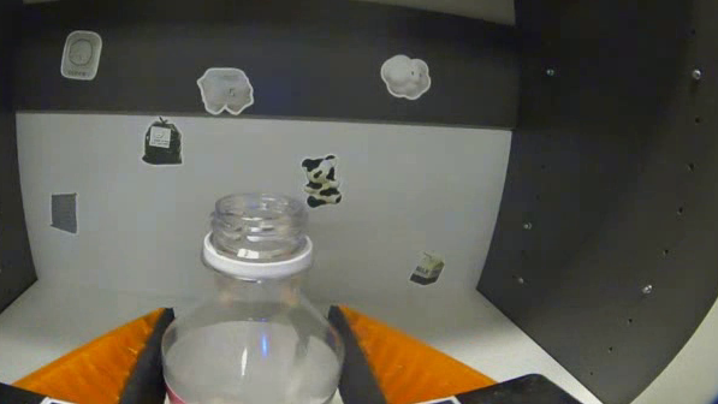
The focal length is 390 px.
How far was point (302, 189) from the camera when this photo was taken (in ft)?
1.052

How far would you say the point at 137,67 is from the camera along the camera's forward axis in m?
0.249

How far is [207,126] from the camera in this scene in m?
0.282

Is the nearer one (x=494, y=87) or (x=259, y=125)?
(x=259, y=125)

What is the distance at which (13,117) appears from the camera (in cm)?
22.7

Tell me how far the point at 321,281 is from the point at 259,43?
247 mm

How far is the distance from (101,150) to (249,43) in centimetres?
16.2

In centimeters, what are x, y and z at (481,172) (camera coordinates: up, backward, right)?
(2.9, -36.4, 12.1)

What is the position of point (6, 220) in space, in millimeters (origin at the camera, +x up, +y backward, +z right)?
(-33, -231, -299)

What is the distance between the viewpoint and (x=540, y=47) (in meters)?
0.301

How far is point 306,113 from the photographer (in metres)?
0.299

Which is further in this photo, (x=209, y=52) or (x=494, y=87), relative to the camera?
(x=494, y=87)

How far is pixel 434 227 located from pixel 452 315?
0.103 m

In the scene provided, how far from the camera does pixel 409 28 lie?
0.298 meters

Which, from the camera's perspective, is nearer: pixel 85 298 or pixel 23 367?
pixel 23 367

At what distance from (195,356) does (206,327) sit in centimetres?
1.1

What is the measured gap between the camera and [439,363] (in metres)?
0.114

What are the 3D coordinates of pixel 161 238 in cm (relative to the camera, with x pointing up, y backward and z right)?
(-4.1, -30.5, -17.0)

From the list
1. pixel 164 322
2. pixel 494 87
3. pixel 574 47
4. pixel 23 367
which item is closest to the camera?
pixel 164 322

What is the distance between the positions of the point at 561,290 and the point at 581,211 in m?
0.075

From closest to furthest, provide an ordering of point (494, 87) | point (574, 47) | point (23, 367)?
point (23, 367) < point (574, 47) < point (494, 87)

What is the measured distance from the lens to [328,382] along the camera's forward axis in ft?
0.358

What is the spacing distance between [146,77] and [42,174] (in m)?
0.143
